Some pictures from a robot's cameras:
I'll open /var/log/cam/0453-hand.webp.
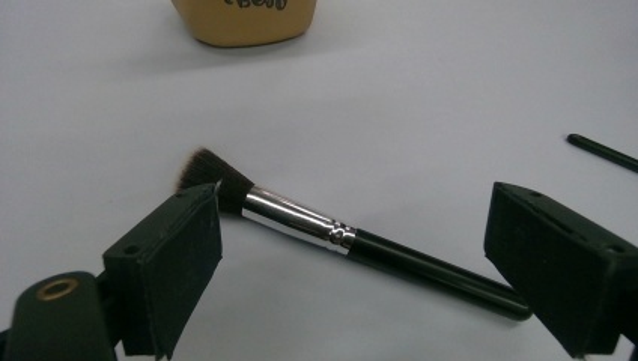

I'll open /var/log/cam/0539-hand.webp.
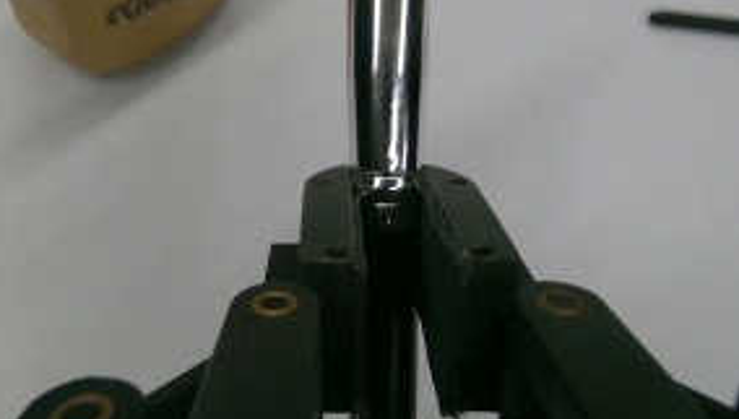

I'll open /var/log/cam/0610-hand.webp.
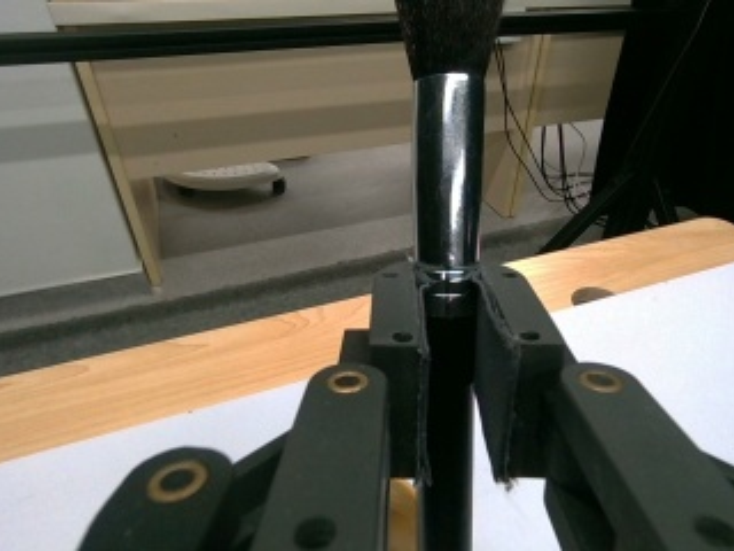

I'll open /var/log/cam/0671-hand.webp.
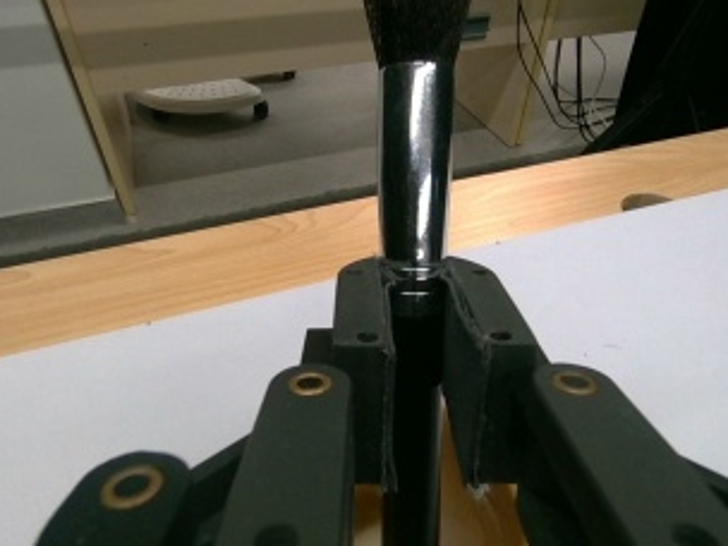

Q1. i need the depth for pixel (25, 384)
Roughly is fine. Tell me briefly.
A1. Pixel (25, 384) sits about 233 mm away.

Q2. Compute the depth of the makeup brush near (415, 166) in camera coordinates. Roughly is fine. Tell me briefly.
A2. About 85 mm.

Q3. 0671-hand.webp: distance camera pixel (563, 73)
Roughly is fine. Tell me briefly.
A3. Maybe 1764 mm.

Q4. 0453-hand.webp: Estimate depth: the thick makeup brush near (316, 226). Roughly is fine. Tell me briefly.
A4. 132 mm.

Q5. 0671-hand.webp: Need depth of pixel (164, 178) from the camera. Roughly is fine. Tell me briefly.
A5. Somewhere near 1493 mm.

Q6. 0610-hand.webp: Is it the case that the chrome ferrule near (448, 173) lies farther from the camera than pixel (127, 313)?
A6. No.

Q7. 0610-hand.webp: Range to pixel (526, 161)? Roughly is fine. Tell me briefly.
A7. Somewhere near 1647 mm.

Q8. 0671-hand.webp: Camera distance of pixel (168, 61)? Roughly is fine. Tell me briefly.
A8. Approximately 1158 mm.

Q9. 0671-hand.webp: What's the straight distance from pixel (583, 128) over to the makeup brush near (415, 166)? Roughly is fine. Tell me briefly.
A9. Approximately 1854 mm.

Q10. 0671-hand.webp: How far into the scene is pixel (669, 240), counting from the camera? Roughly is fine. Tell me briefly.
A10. The camera is 317 mm from pixel (669, 240).

